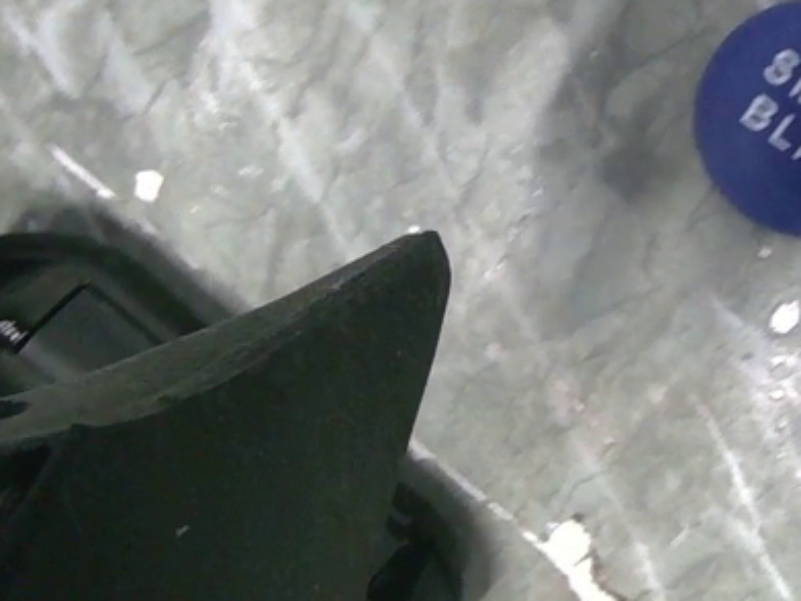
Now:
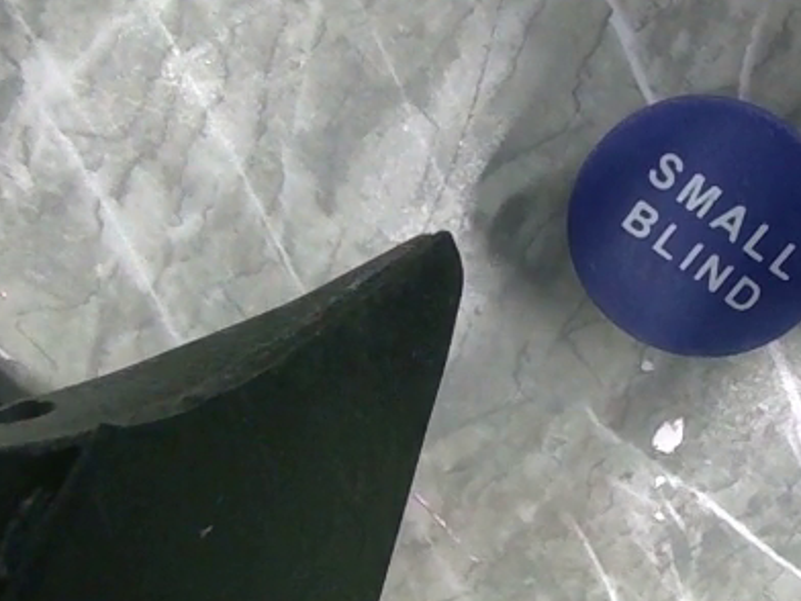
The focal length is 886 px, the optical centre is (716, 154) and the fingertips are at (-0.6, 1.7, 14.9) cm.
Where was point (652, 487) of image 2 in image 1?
[770, 367]
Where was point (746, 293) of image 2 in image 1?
out of view
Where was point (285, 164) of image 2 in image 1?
[438, 80]
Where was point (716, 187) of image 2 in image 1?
out of view
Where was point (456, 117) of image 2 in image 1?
[591, 29]
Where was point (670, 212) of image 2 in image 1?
[785, 105]
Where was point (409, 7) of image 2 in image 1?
out of view
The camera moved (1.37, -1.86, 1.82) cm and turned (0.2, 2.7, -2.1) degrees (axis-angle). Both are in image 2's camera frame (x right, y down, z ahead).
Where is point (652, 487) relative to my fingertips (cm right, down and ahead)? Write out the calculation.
In image 1: (770, 367)
Lens distortion: small
Without the rotation = (770, 367) rotated by (-0.2, -2.7, 2.1) degrees = (720, 371)
Parallax in y = 371 - 487 = -116 px
Pixels from centre = 371 - 154 = 217 px
Depth = (focal length × move down - pixels from centre × move ahead) / parallax = (886 × (-1.86) - 217 × 1.82) / (-116) = (-1647.96 - 394.94) / (-116) = -2042.9 / (-116) = 17.6 cm
Right of the camera = (x - centre x) × depth / focal length = (652 - 716) × 17.6 / 886 = -1.3 cm
Down from the camera = (y - centre y) × depth / focal length = (487 - 154) × 17.6 / 886 = 6.6 cm
Offset = (right, down, depth) - fingertips = (-1.3, 6.6, 17.6) - (-0.6, 1.7, 14.9) = (-0.7, 4.9, 2.7) cm
Would closing now pinch that exact spot? no
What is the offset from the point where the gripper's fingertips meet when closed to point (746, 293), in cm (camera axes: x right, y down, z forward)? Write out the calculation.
In image 1: out of view, so can't triangulate
Depth ≈ 15.7 cm
Right of the camera = (x - centre x) × depth / focal length = (746 - 716) × 15.7 / 886 = 0.5 cm
Down from the camera = (y - centre y) × depth / focal length = (293 - 154) × 15.7 / 886 = 2.5 cm
Offset = (right, down, depth) - fingertips = (0.5, 2.5, 15.7) - (-0.6, 1.7, 14.9) = (1.1, 0.8, 0.8) cm
Would closing now pinch that exact spot? maybe
